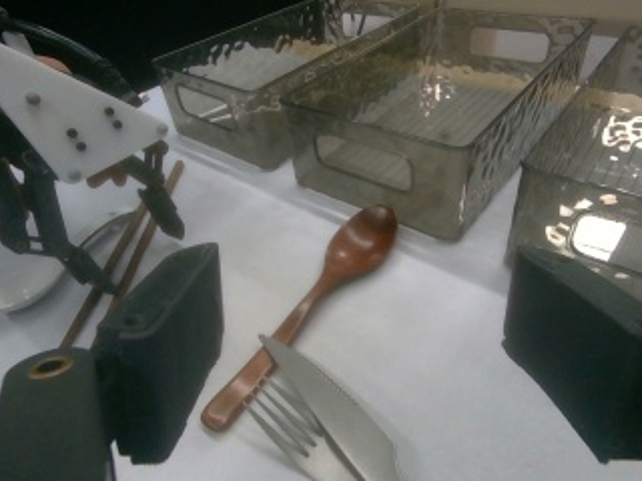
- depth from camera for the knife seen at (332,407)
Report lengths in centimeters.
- The knife seen at (332,407) sits about 21.4 centimeters away.
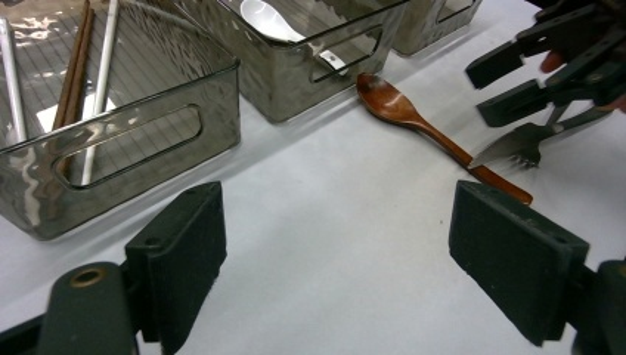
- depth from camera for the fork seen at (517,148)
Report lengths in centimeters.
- The fork seen at (517,148) sits about 28.8 centimeters away.
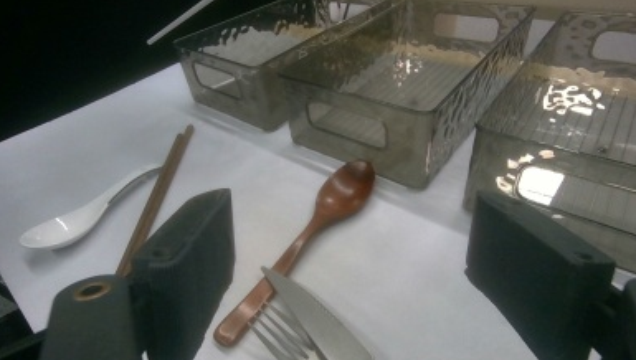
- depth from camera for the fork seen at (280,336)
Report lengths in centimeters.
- The fork seen at (280,336) sits about 21.9 centimeters away.
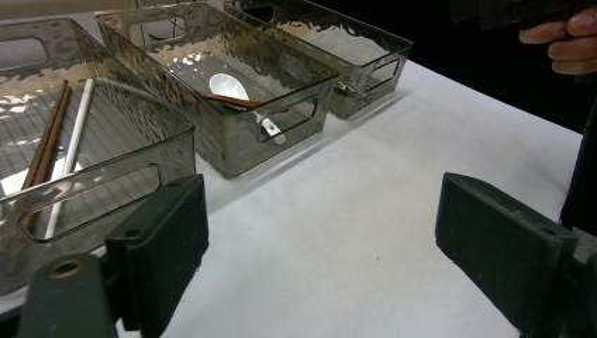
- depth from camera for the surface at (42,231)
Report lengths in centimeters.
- The surface at (42,231) sits about 22.9 centimeters away.
